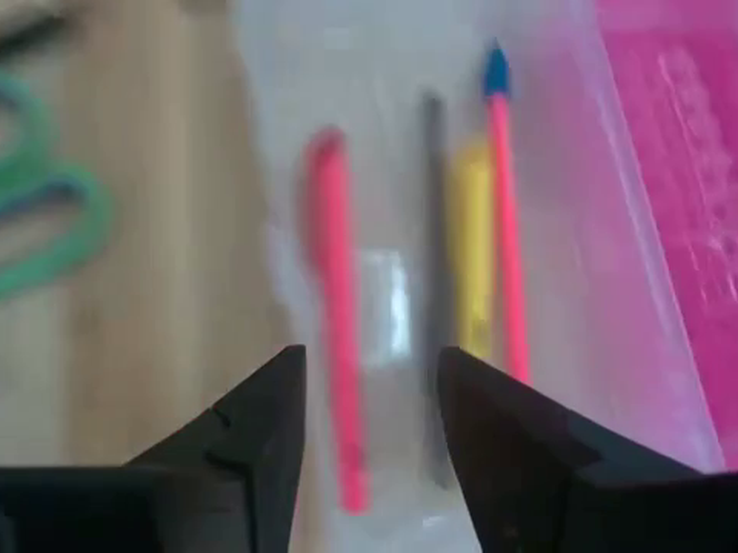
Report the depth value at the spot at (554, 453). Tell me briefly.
Maybe 6.4 centimeters.

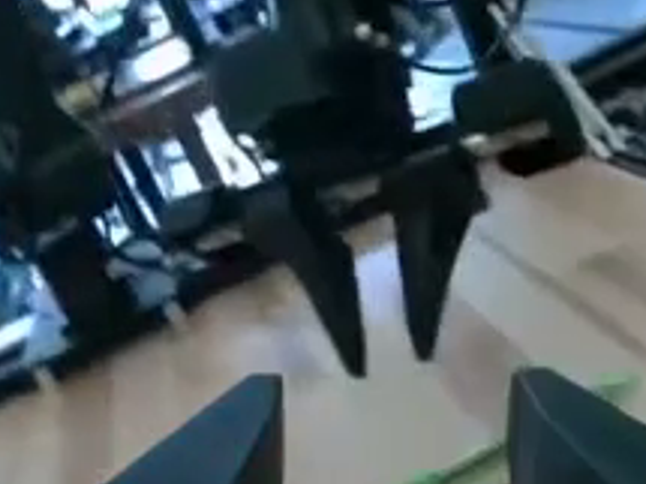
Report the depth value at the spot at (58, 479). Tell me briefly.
Maybe 58.1 centimeters.

